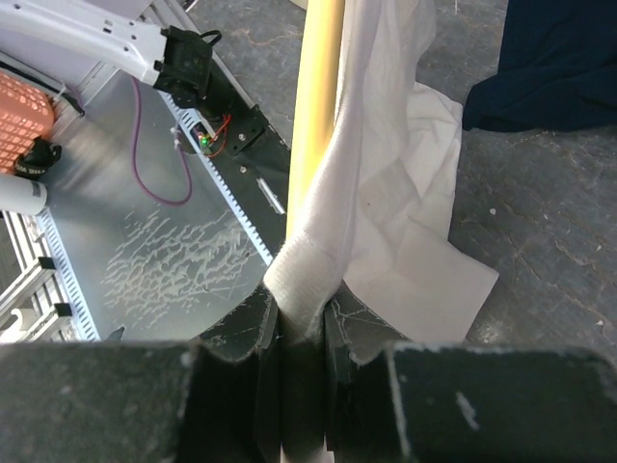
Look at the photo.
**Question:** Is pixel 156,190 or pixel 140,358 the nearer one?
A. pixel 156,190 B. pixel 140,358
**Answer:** B

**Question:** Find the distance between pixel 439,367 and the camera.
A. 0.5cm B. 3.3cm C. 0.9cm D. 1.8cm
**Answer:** B

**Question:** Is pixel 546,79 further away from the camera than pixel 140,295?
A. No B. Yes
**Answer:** A

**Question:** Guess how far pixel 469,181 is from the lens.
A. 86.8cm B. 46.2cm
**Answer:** B

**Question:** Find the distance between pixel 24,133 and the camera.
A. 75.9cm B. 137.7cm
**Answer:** A

